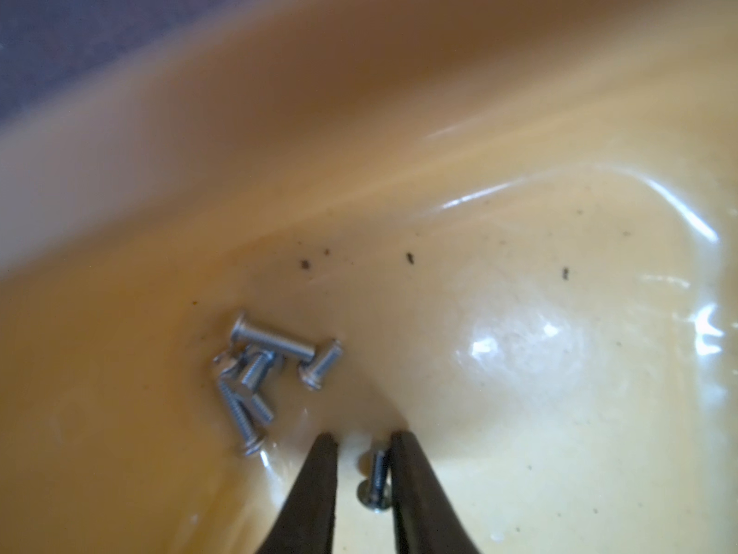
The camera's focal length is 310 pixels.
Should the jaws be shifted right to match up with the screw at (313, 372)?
no
